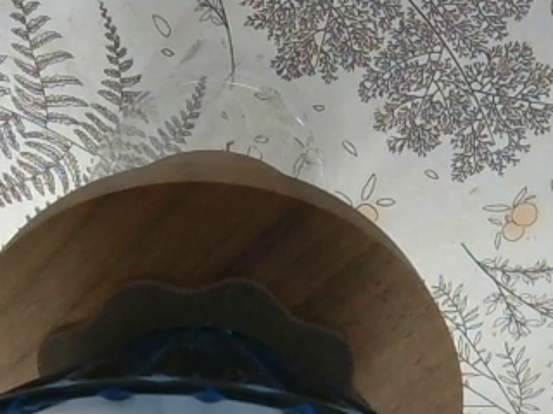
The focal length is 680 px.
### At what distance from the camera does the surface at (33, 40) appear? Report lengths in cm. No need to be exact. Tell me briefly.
Measured from the camera, the surface at (33, 40) is 24 cm away.

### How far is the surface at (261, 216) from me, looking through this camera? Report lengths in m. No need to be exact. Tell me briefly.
In this image, the depth of the surface at (261, 216) is roughly 0.12 m.

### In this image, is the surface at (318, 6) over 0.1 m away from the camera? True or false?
true

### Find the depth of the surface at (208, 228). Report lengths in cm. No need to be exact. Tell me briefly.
From the lens, the surface at (208, 228) is about 12 cm away.

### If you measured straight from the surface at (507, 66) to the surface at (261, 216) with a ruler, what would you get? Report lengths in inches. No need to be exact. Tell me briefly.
As the crow flies, the surface at (507, 66) to the surface at (261, 216) is 7 in.

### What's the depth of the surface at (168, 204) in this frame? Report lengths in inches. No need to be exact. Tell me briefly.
The surface at (168, 204) appears at a camera distance of 5 in.

